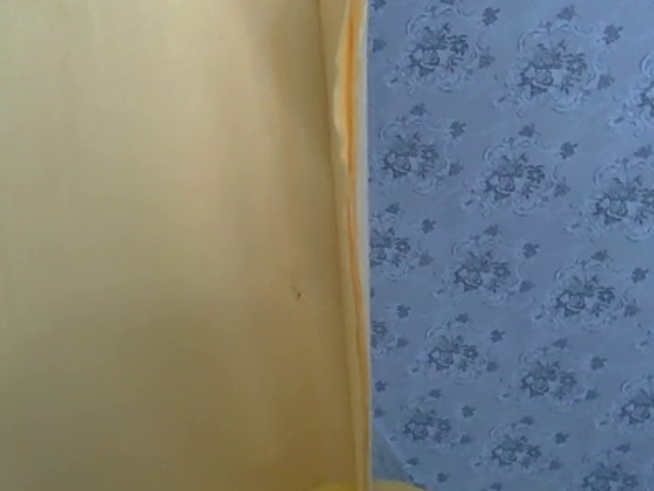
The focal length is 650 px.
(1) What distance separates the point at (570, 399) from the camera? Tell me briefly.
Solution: 0.559 m or so.
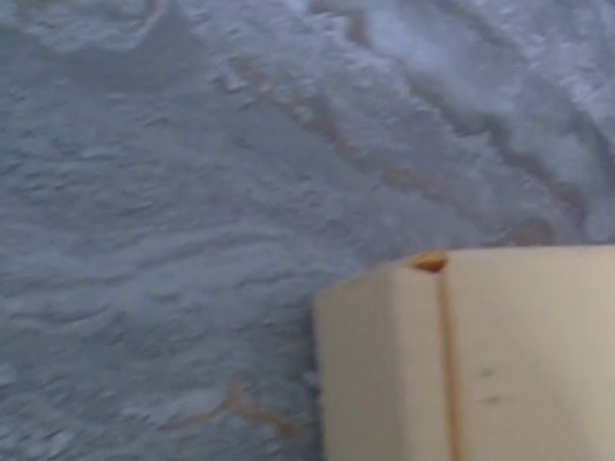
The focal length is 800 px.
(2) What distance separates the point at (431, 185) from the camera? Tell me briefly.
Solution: 0.143 m or so.
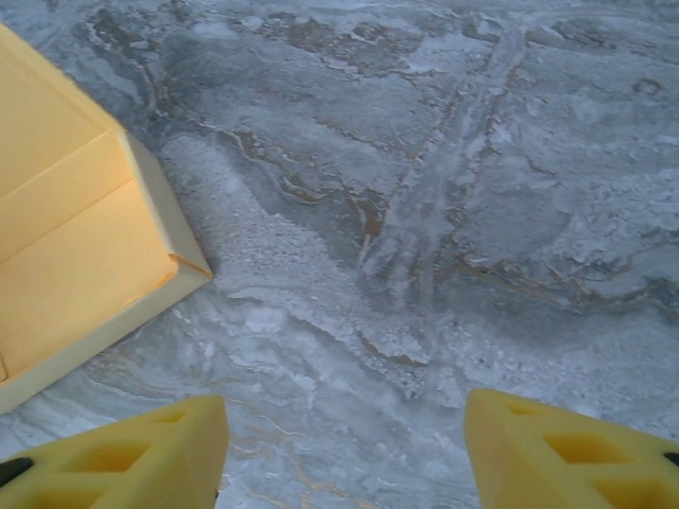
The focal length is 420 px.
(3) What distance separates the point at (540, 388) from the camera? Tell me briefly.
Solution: 0.204 m or so.
